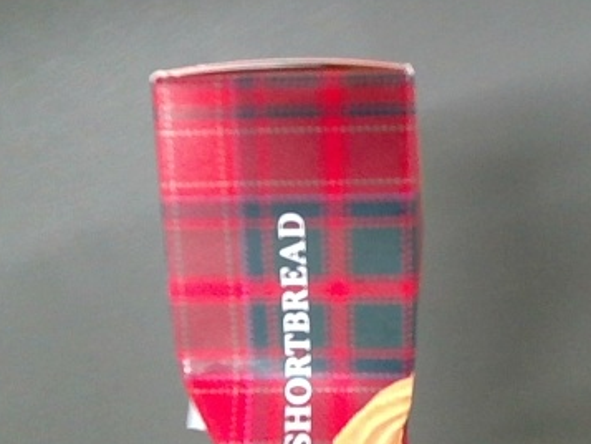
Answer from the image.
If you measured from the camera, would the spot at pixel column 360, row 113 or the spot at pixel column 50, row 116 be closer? the spot at pixel column 360, row 113
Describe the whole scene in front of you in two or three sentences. A red tartan box with white lettering reading SHORTBREAD running up its side is in front of a plain grey background. Part of a yellow-orange picture shows near the bottom right of the box, and the lower end of the box is cut off by the edge of the photo.
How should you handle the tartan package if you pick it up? Grip it gently by its sides so that you don't crush the box or break anything inside.
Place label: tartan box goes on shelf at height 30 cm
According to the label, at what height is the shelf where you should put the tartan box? The label says the shelf is at a height of 30 cm.
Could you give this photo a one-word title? Shortbread
